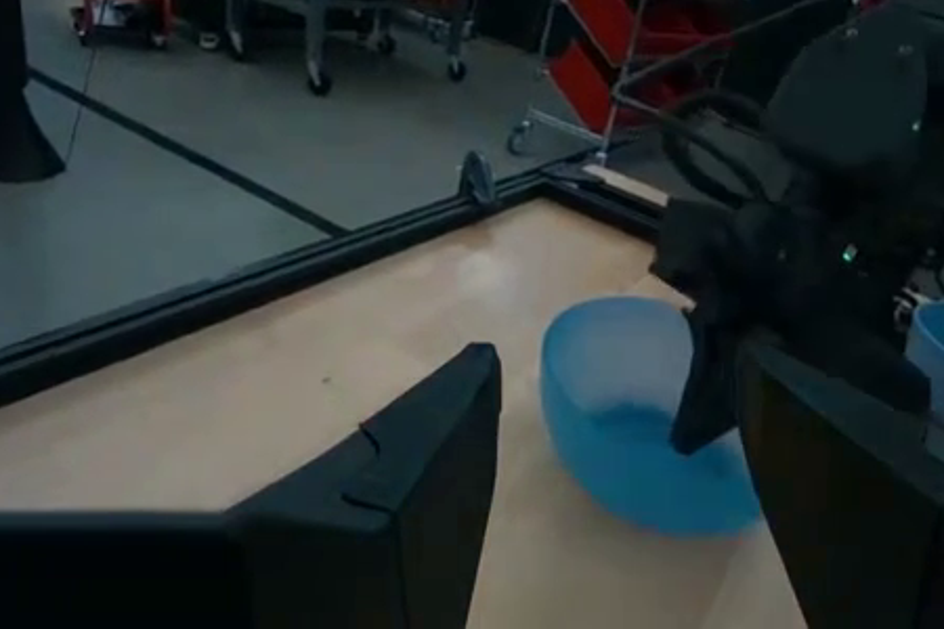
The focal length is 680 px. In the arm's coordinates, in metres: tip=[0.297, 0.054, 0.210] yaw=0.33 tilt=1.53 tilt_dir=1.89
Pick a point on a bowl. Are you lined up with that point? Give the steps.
Bowl: at (699, 481)
Where the gripper would land if lowered straight down: below the image
Error right in the image ~ 0.100 m
Error up in the image ~ 0.171 m
Image right, in the arm's axes = (cos(yaw), sin(yaw)) = (cos(0.33), sin(0.33)) = (0.946, 0.324)
Image up, in the arm's axes = (-sin(yaw), cos(yaw)) = (-0.324, 0.946)
Move = error right * image right + error up * image up = 0.100 * (0.946, 0.324) + 0.171 * (-0.324, 0.946) = (0.039, 0.194) m
New position = tip + move = (0.297, 0.054) + (0.039, 0.194) = (0.336, 0.248) m
Distance to move = sqrt(0.039**2 + 0.194**2) = 0.198 m
Lined up (within 0.02 m)? 0.198 >= 0.02, so no
